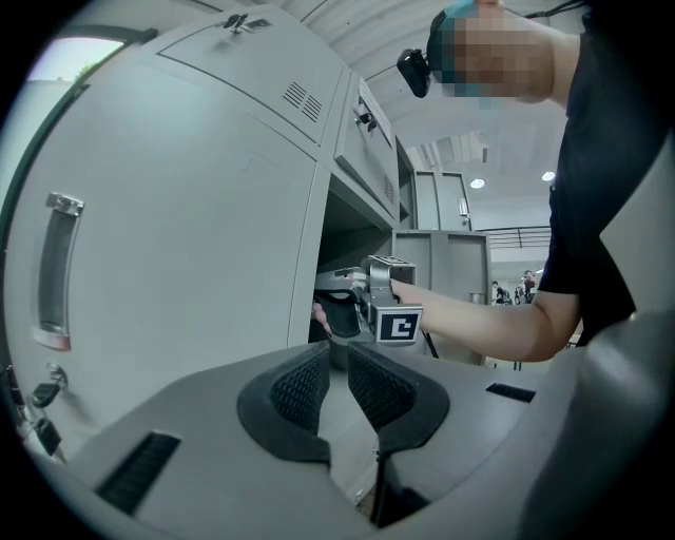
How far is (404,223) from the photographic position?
715mm

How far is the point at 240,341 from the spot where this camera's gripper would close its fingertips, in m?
0.10

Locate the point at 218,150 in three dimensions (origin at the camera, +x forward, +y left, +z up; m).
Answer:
(0.107, 0.112, 0.112)

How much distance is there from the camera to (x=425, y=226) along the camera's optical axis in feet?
2.15

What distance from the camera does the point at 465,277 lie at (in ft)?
1.09

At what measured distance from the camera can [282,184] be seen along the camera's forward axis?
162 millimetres

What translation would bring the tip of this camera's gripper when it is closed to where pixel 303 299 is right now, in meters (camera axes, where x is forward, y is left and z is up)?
(0.075, 0.050, 0.018)

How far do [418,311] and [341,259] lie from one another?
378mm

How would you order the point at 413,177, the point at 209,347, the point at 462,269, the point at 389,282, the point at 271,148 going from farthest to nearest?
the point at 413,177, the point at 462,269, the point at 389,282, the point at 271,148, the point at 209,347

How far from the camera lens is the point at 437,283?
0.35 meters

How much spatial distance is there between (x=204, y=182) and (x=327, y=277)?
198 mm

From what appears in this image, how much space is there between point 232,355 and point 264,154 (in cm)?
20.7

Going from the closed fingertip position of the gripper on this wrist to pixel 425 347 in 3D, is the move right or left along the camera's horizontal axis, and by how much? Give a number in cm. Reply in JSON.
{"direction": "right", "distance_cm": 20.2}

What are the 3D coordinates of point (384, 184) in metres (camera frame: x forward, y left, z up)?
(0.366, -0.117, 0.216)

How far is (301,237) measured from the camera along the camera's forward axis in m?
0.18

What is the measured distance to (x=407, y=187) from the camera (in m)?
0.73

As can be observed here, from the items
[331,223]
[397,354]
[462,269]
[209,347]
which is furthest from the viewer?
[331,223]

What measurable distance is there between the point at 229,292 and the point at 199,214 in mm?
71

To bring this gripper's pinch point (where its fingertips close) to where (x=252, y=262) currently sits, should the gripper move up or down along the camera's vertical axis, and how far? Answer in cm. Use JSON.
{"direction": "up", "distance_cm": 6.0}

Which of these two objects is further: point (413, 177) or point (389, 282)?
point (413, 177)

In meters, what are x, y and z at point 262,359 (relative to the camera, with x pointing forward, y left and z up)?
(0.078, 0.043, -0.051)

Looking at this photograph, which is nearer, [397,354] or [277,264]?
[397,354]

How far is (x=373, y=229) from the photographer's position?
0.45 m

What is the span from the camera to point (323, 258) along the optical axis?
0.58 meters

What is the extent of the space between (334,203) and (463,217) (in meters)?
0.65

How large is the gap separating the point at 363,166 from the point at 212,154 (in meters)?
0.26

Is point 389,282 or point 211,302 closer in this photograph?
point 211,302
